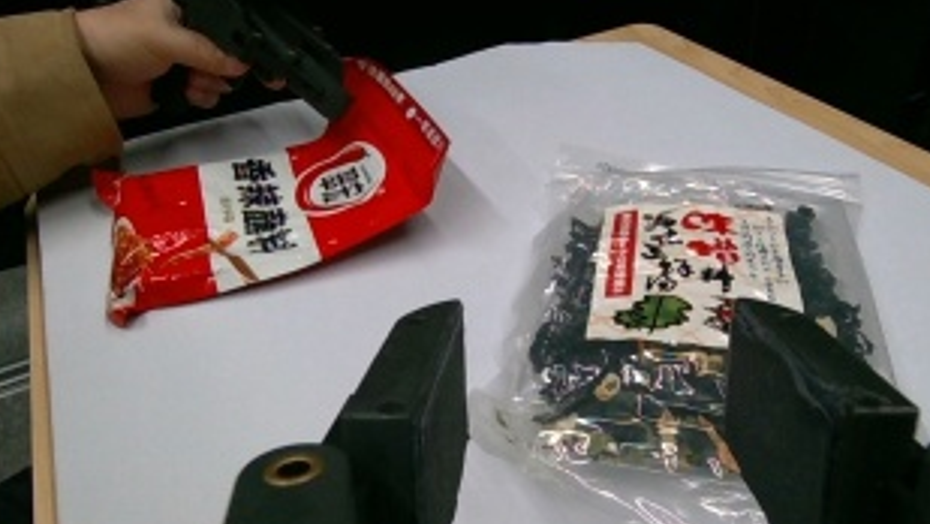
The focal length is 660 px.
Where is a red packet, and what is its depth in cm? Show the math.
Location: (224, 224)
Endpoints: (113, 259), (427, 120)
Size in pixels = sqrt((427 - 113)^2 + (259 - 120)^2) = 343 px
Real size ≈ 19.7 cm
Distance = focal length * real size / size in pixels = 660 * 19.7 / 343 = 37.9 cm
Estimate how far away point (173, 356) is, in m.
0.330
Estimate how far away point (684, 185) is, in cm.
39.6
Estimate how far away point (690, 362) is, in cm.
27.8
